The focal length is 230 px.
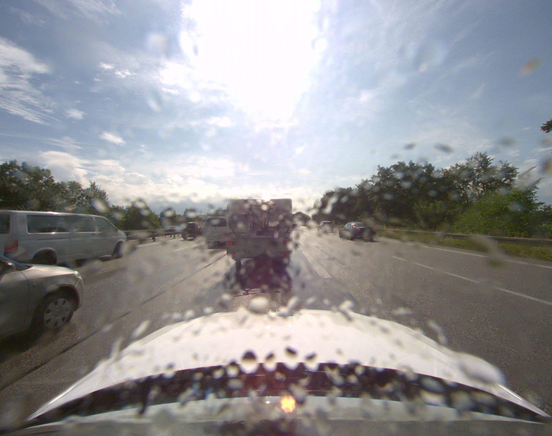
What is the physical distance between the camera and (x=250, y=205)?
7.44 metres

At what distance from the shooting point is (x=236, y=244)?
24.5ft

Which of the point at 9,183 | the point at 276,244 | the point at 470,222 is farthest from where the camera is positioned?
the point at 9,183

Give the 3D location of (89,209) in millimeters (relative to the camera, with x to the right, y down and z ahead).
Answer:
(-35858, -1579, 45475)

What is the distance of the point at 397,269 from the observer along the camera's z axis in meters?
7.24

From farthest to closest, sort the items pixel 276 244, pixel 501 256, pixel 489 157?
pixel 489 157 → pixel 501 256 → pixel 276 244

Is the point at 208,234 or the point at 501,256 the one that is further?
the point at 208,234

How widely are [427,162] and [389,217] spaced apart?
7851 millimetres

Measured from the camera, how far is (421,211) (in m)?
22.6

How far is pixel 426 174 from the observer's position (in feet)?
92.1

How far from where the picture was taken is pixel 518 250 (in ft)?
33.5

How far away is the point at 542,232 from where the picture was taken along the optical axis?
12230 mm

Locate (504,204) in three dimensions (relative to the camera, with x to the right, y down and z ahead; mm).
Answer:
(13632, -783, 13843)

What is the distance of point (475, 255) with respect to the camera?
1005cm

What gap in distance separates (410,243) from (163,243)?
18.1 m

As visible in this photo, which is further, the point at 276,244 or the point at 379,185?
the point at 379,185

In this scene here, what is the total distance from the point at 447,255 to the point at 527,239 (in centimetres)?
361

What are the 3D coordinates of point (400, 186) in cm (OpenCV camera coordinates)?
(1683, -410, 3148)

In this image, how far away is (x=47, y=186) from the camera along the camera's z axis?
124 feet

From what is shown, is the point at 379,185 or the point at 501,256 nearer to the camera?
the point at 501,256

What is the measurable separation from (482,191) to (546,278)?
3117cm

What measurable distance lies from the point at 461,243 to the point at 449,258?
5.47m

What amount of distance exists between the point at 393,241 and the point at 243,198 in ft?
47.3
